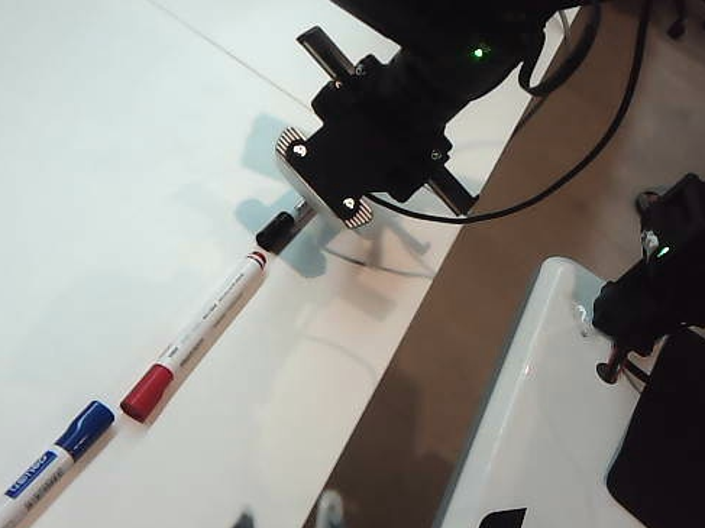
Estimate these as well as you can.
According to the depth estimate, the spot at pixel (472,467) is 461 millimetres from the camera.
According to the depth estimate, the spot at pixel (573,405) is 518 millimetres from the camera.
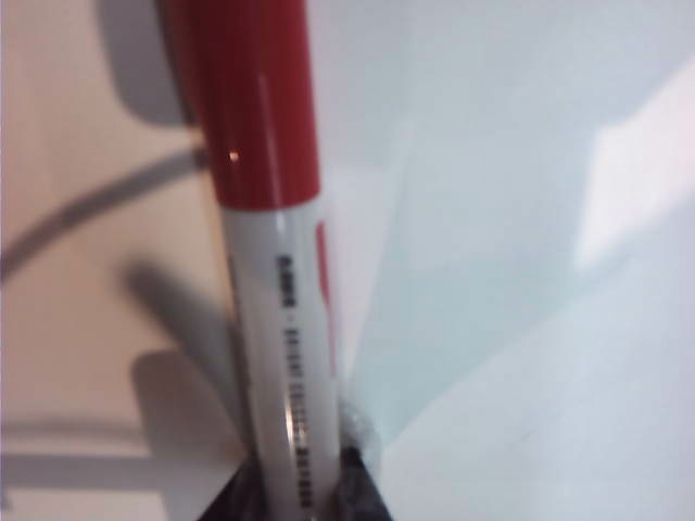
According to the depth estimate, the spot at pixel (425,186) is 79 millimetres from the camera.
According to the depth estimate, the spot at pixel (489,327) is 92 millimetres from the camera.
